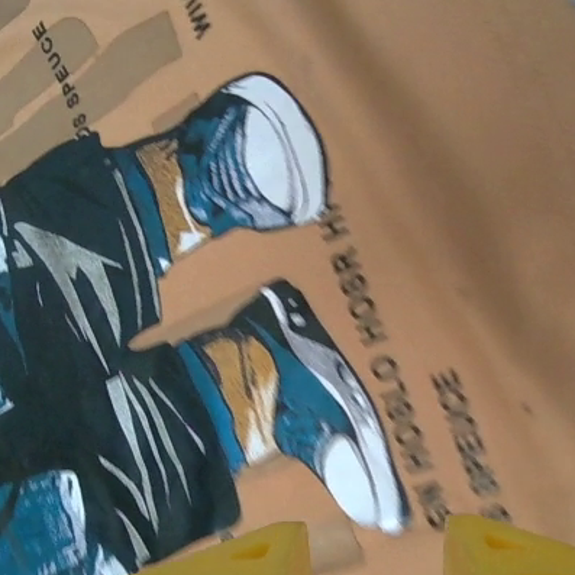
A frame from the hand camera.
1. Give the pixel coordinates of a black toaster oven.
I can't tell, because I don't see any black toaster oven.
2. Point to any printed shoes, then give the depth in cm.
[326, 419], 17cm
